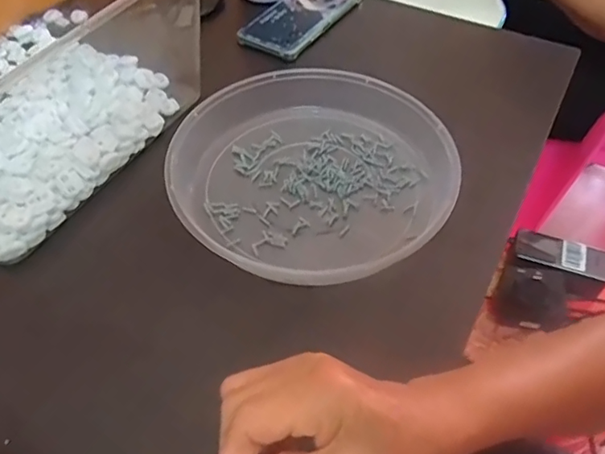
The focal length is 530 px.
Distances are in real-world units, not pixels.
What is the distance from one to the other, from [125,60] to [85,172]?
0.589 feet

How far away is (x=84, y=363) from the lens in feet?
1.215

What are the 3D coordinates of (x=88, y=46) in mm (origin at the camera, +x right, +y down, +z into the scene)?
(-240, -202, 592)

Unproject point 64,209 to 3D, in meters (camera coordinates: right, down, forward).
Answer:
(-0.196, -0.014, 0.435)

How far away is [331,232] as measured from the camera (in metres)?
0.432

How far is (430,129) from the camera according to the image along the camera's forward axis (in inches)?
18.31

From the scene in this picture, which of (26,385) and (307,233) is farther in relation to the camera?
(307,233)

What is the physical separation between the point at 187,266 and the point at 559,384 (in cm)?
26.3

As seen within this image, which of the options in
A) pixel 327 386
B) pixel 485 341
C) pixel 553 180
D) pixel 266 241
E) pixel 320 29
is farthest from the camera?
pixel 553 180

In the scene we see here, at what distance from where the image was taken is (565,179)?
1.021 metres

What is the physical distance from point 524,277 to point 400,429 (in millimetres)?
537

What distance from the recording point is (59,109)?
49.9 centimetres

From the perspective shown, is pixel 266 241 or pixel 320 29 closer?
pixel 266 241

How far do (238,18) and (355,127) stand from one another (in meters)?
0.302

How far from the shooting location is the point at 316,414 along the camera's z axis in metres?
0.237

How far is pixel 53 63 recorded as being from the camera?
1.862ft

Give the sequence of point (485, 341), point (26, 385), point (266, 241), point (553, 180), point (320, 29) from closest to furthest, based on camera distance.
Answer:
point (26, 385)
point (266, 241)
point (320, 29)
point (485, 341)
point (553, 180)

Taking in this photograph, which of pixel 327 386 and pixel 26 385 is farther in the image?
pixel 26 385

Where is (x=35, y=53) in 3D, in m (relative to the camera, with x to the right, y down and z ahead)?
(-0.300, -0.195, 0.595)

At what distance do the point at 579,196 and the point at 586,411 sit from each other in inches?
52.16

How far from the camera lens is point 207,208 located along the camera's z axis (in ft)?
1.458

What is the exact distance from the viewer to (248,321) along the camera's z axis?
0.410m

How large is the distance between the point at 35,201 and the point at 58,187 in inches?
0.85
